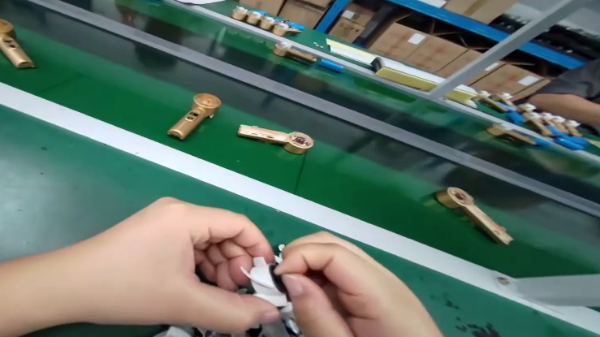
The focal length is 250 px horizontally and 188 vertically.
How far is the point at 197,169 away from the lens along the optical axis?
287mm

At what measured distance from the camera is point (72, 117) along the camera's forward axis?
234 mm

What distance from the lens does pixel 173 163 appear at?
0.276 m

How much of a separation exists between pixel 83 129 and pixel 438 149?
2.223ft

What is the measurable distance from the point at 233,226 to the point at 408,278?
0.287 m

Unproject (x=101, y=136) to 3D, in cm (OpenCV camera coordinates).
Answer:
(-22.9, -5.1, 24.1)

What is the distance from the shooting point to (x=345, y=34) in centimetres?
223.8

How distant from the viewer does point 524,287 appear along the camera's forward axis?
0.451 metres

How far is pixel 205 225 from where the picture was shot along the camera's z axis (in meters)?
0.135

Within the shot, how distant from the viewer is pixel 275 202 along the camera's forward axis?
12.54 inches

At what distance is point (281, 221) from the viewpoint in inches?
12.07

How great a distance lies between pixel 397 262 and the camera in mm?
360

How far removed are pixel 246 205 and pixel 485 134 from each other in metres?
0.892

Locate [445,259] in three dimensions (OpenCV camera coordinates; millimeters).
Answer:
(171, 153, 406)

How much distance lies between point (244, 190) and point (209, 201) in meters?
0.048

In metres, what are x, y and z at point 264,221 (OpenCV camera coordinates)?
(-0.041, 0.081, 0.296)
